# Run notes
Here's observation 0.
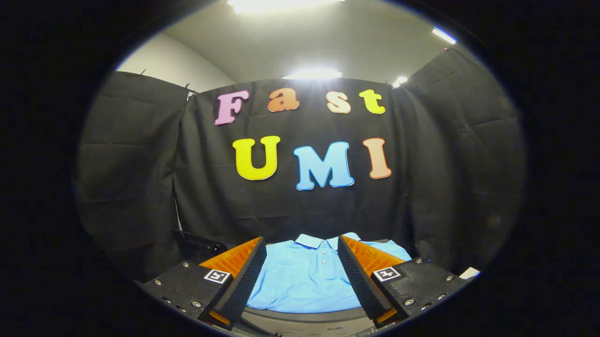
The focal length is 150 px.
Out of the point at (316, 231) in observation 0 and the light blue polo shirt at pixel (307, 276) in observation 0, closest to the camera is the light blue polo shirt at pixel (307, 276) in observation 0.
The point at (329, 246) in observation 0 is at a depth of 348mm.
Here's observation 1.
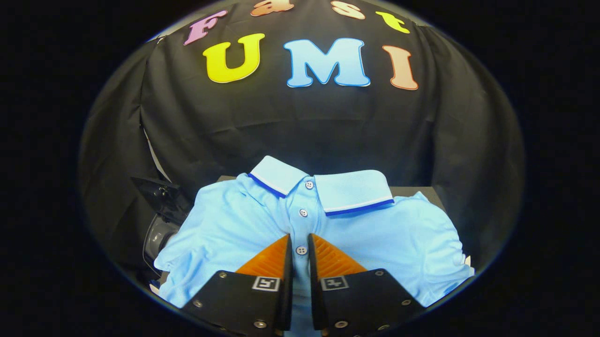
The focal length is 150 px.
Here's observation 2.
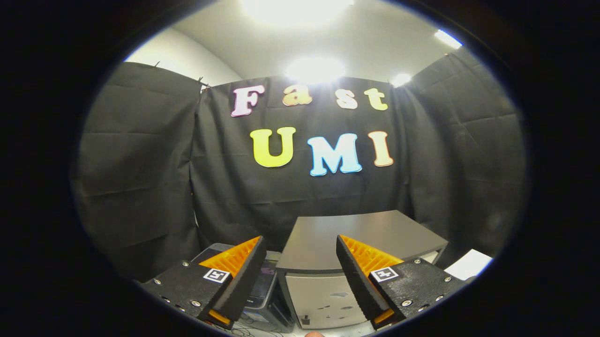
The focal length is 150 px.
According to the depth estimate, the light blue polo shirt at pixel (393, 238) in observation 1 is 122mm from the camera.
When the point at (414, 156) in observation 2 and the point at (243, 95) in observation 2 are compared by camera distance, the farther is the point at (243, 95) in observation 2.
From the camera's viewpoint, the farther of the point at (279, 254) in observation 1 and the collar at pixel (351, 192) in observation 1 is the collar at pixel (351, 192) in observation 1.
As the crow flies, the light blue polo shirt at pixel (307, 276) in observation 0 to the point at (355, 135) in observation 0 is 906mm.
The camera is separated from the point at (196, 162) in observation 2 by 880mm.
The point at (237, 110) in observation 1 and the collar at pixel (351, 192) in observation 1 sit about 695mm from each other.
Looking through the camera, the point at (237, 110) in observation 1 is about 616mm away.
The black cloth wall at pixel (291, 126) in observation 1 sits 683mm from the camera.
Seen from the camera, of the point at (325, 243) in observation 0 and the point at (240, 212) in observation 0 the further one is the point at (240, 212) in observation 0.
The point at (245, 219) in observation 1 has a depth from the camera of 157mm.
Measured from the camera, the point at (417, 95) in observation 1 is 463mm away.
